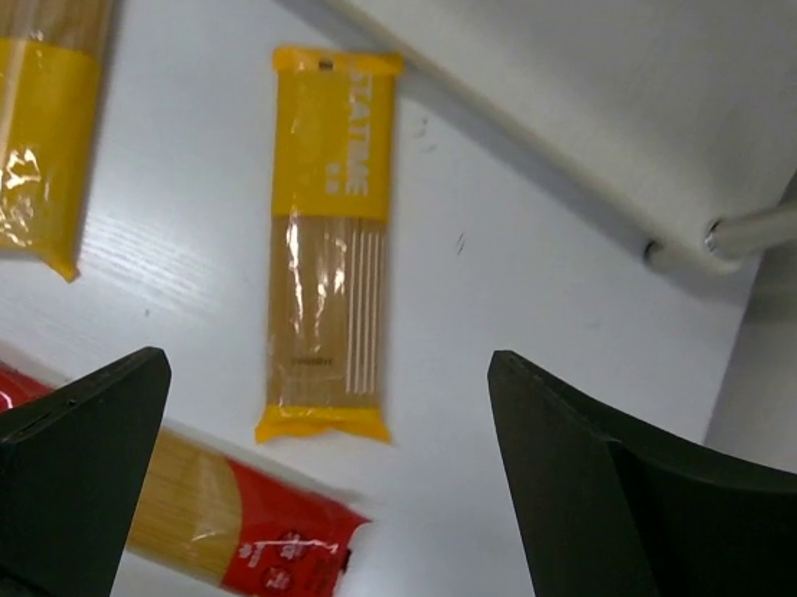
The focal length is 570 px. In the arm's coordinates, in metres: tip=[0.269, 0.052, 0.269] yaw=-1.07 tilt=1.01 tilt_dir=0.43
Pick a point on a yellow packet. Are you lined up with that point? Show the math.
Yellow packet: pixel (333, 133)
Going straight down, the gripper lands at: (305, 363)
Error right in the image ≈ 0.018 m
Error up in the image ≈ 0.159 m
Image right, in the arm's axes = (cos(yaw), sin(yaw)) = (cos(-1.07), sin(-1.07)) = (0.480, -0.877)
Image up, in the arm's axes = (-sin(yaw), cos(yaw)) = (0.877, 0.480)
Move = error right * image right + error up * image up = 0.018 * (0.480, -0.877) + 0.159 * (0.877, 0.480) = (0.148, 0.061) m
New position = tip + move = (0.269, 0.052) + (0.148, 0.061) = (0.417, 0.113) m
Length of the move = sqrt(0.148^2 + 0.061^2) = 0.160 m
Lined up (within 0.02 m)? 0.160 >= 0.02, so no
